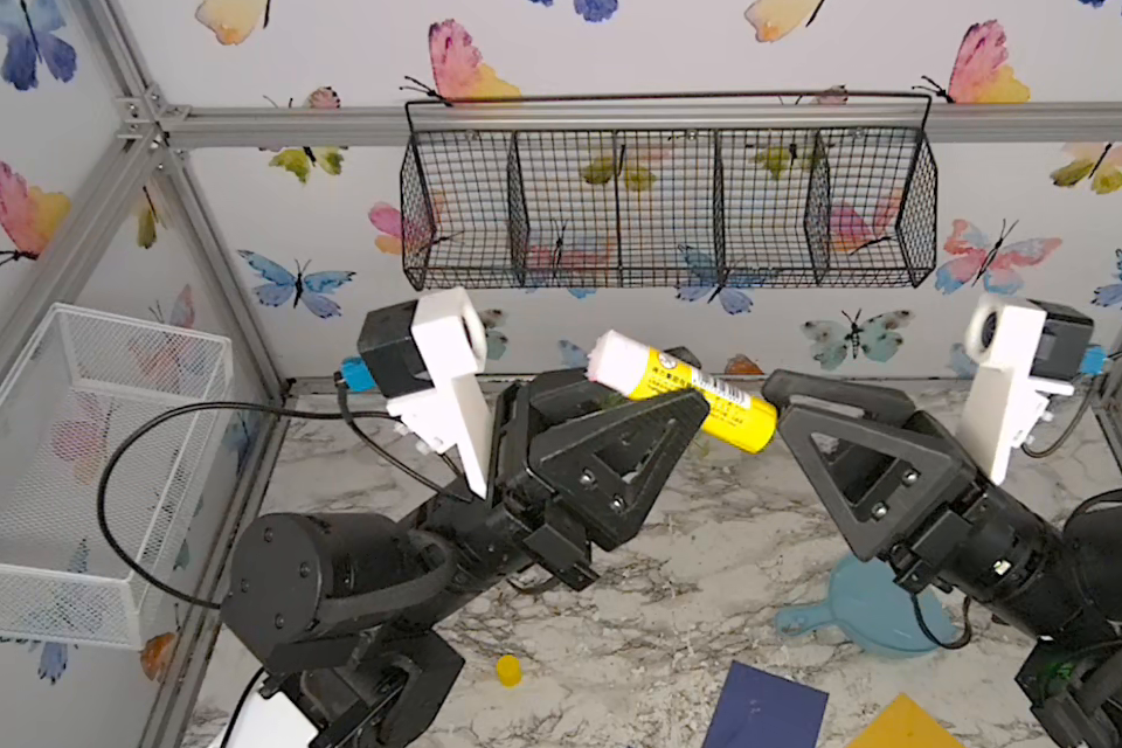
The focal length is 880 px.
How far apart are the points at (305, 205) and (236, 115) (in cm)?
12.6
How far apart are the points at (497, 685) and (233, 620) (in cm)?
57.8
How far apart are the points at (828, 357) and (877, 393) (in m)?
0.81
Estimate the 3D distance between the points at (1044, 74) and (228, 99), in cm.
87.2
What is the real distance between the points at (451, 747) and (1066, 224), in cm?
93.2
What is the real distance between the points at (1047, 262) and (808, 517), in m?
0.45
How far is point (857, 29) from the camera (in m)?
0.91
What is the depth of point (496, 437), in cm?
42.8
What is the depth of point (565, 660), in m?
0.97
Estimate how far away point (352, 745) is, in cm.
44.4
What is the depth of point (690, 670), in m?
0.96
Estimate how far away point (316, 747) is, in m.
0.44
